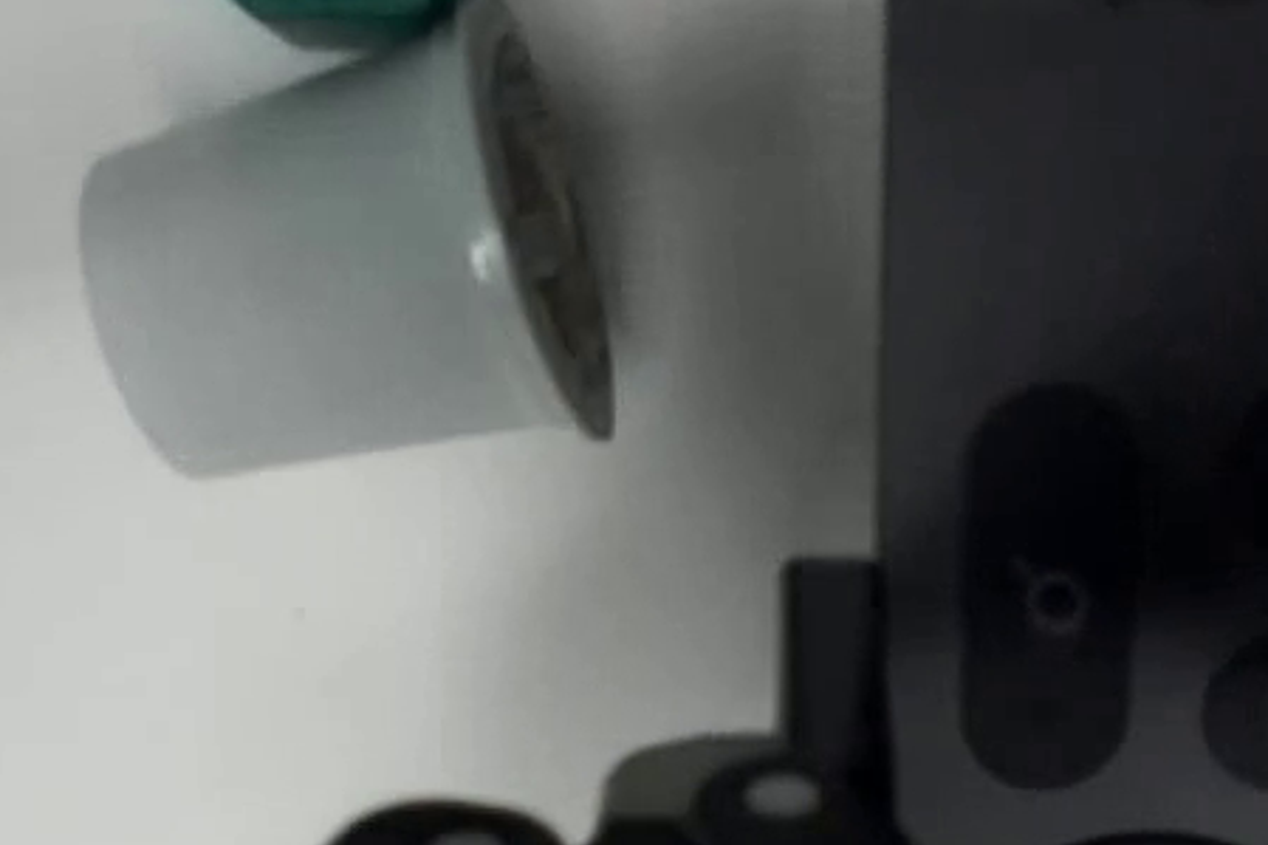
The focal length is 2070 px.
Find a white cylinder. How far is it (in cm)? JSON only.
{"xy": [337, 261], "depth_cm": 21.8}
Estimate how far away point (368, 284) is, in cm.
21.8
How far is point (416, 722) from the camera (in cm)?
26.1
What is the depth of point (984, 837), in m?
0.165
